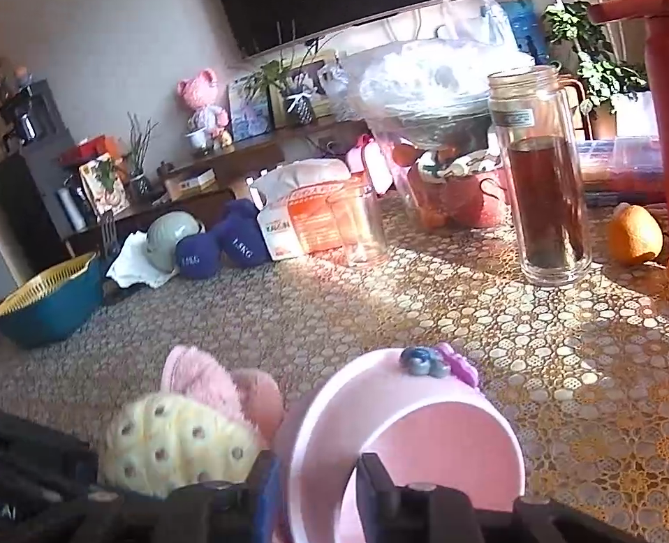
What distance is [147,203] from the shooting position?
8.207ft

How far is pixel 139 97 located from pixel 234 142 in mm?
657

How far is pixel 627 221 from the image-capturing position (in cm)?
38.9

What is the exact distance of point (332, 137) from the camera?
2.163 m

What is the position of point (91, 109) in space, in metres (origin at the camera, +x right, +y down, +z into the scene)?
(-1.329, -0.940, 2.589)

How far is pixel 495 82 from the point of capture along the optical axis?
0.374m

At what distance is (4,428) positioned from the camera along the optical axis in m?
0.215

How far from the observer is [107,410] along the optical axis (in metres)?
0.454

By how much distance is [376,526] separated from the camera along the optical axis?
9.3 centimetres

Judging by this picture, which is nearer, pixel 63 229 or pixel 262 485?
pixel 262 485

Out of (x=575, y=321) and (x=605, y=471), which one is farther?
(x=575, y=321)

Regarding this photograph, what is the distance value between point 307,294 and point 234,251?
162 mm

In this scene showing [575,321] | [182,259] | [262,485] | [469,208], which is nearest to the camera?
[262,485]

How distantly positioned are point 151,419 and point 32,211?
2.942 metres

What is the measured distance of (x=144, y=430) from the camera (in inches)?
7.63

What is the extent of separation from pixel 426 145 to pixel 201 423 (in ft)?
1.456

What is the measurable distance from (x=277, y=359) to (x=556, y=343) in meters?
0.232

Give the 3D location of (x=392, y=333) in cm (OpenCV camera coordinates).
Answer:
(4.8, 5.1, 42.9)

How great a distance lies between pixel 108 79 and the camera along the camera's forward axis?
2.465 m

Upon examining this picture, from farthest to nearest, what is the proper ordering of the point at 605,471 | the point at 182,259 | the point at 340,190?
1. the point at 182,259
2. the point at 340,190
3. the point at 605,471

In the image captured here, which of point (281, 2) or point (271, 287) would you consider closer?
point (271, 287)

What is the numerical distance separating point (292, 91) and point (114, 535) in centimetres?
216.3

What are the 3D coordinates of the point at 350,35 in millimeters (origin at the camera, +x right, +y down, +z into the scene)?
(72, -971, 1983)
